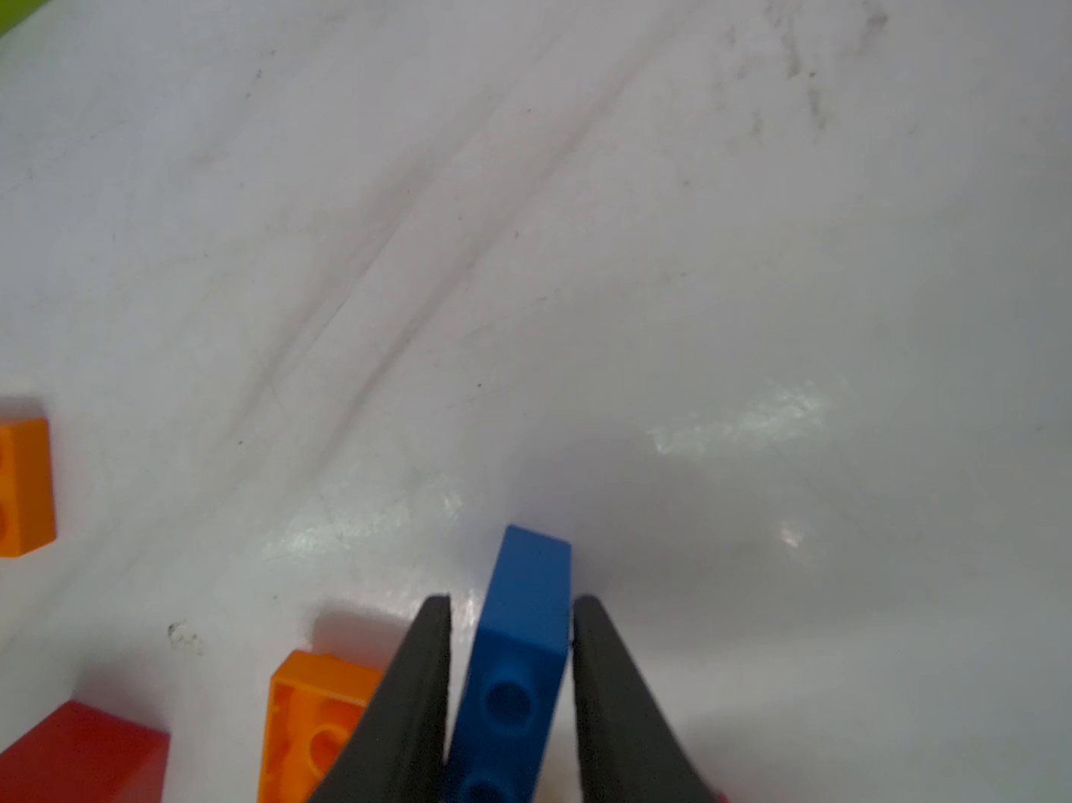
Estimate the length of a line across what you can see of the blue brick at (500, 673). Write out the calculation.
True size ~ 1.4 cm
Edges: (468, 666), (559, 688)
Apparent size = sqrt((559 - 468)**2 + (688 - 666)**2) = 94 px
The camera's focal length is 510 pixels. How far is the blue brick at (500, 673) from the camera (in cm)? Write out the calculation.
Depth = focal length * true size / apparent size = 510 * 1.4 / 94 = 7.6 cm
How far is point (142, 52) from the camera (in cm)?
12.5
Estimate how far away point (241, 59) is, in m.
0.122
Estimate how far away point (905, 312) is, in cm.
10.7
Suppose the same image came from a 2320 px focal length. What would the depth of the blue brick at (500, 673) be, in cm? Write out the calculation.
Depth = focal length * true size / apparent size = 2320 * 1.4 / 94 = 34.6 cm
